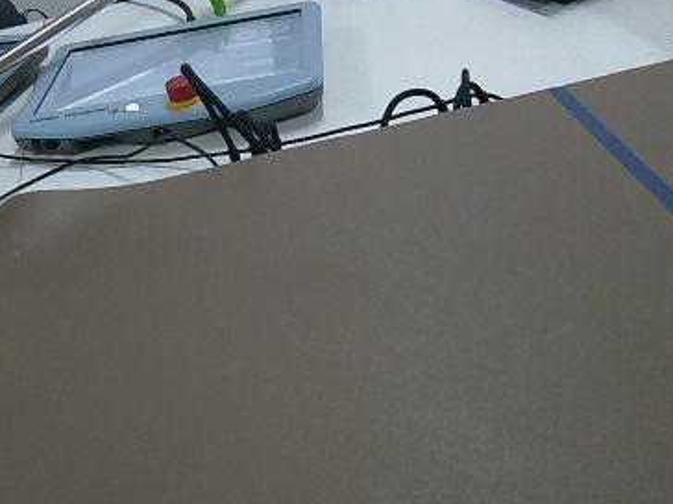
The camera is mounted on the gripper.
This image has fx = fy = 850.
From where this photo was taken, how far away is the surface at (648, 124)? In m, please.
approx. 0.498 meters

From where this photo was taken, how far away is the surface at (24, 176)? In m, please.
approx. 0.762 meters

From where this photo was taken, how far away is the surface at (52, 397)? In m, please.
approx. 0.372 meters

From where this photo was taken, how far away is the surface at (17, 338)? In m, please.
approx. 0.407 meters

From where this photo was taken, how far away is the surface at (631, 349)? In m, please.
approx. 0.359 meters

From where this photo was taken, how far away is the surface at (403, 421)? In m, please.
approx. 0.340 meters

